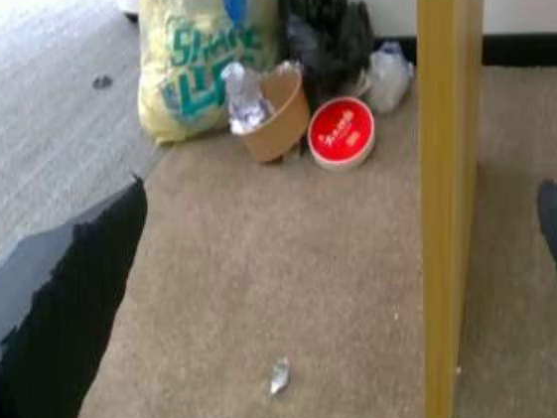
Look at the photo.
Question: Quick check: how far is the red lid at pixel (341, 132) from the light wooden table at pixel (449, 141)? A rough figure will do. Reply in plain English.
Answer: The distance separating the red lid at pixel (341, 132) and the light wooden table at pixel (449, 141) is roughly 496 millimeters.

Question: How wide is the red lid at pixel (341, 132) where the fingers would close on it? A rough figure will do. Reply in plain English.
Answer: The span of the red lid at pixel (341, 132) from edge to edge is 116 millimeters.

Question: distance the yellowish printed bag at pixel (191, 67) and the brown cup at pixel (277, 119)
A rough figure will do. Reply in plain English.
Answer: The estimated distance from the brown cup at pixel (277, 119) to the yellowish printed bag at pixel (191, 67) is 199 millimeters.

